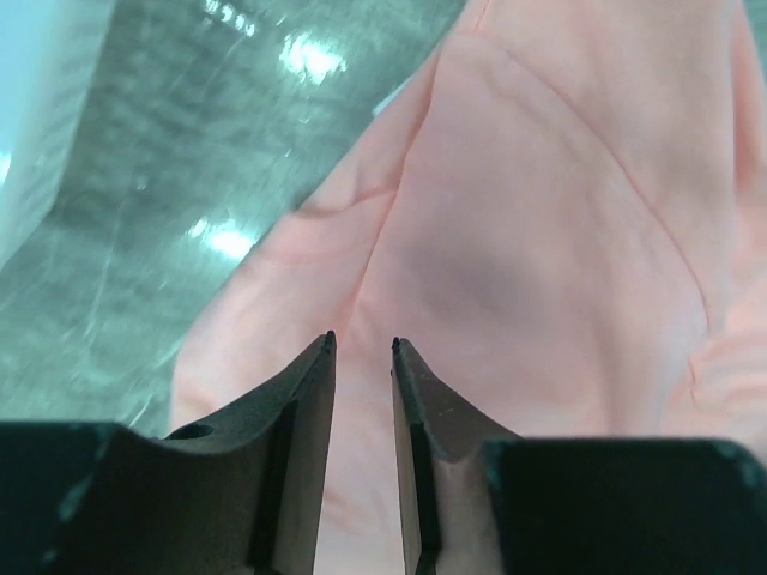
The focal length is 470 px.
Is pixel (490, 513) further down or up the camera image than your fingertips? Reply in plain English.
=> In the camera image, pixel (490, 513) appears further down.
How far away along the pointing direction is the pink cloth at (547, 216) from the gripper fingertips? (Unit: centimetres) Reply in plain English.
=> 7.9 cm ahead.
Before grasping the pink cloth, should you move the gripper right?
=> Yes
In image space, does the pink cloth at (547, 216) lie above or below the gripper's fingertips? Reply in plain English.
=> The pink cloth at (547, 216) appears above the gripper's fingertips in the picture.
